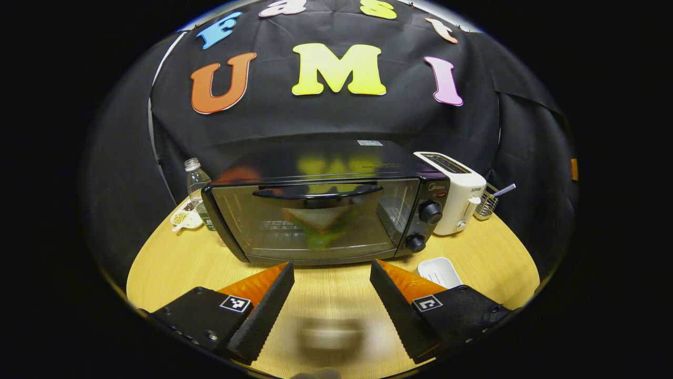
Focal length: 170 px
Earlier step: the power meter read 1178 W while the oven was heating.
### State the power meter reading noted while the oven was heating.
The power meter read 1178 W.

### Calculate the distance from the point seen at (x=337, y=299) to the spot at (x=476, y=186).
34.3 cm

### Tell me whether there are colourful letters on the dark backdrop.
Yes, colourful letters are attached to the dark backdrop.

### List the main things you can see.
Toaster oven, white toaster, bottle, white dish, wire holder, table, letters, gripper jaws

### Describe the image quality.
The view has strong fisheye distortion with dark edges, and there is a blurry patch at the bottom centre.

